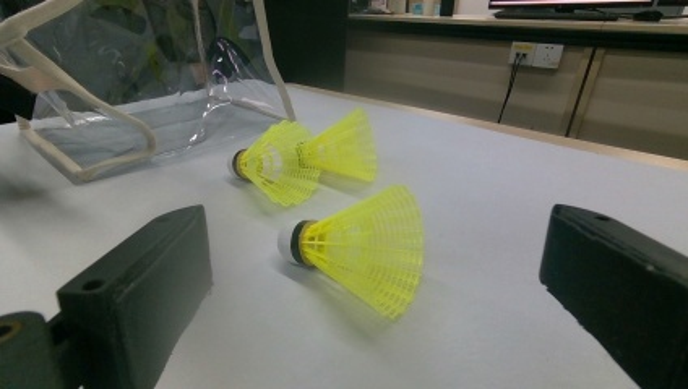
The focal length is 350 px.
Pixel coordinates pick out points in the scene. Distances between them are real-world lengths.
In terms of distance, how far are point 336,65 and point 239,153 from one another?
111.4 centimetres

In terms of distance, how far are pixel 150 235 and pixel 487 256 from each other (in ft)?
0.654

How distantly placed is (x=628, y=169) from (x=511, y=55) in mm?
1255

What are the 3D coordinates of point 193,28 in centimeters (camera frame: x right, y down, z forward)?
(-16.2, -18.2, 38.1)

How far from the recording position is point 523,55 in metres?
1.363

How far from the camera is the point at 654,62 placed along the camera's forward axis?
1.131 m

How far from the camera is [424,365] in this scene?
0.508 ft

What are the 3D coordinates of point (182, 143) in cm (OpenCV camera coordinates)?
(-17.2, -5.6, 37.8)

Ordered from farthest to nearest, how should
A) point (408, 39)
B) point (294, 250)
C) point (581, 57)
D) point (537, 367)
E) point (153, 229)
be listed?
point (408, 39), point (581, 57), point (294, 250), point (537, 367), point (153, 229)

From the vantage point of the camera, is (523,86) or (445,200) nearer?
(445,200)

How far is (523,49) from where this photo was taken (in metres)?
1.354

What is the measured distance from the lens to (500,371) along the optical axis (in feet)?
0.498

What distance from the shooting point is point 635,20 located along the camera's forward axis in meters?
1.196

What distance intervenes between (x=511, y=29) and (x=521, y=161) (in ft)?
4.202

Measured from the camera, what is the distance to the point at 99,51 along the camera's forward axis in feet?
1.107

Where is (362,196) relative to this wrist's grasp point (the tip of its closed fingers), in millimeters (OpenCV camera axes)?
(7, -7, 172)

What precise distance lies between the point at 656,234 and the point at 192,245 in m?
0.295

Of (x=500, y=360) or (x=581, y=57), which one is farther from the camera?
(x=581, y=57)

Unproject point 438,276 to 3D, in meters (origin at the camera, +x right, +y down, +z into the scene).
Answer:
(0.056, 0.047, 0.204)

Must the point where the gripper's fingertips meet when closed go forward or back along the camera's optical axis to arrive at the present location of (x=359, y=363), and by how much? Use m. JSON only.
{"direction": "forward", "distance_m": 0.044}

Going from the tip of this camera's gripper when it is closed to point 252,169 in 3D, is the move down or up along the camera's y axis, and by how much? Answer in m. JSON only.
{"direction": "up", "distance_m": 0.029}

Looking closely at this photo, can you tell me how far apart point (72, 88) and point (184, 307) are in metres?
0.263

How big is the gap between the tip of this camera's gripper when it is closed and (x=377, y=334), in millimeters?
82

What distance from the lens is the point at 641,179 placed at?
307mm

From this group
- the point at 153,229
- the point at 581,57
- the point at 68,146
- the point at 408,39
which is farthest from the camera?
the point at 408,39

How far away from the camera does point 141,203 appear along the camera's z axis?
277 millimetres

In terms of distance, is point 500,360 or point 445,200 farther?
point 445,200
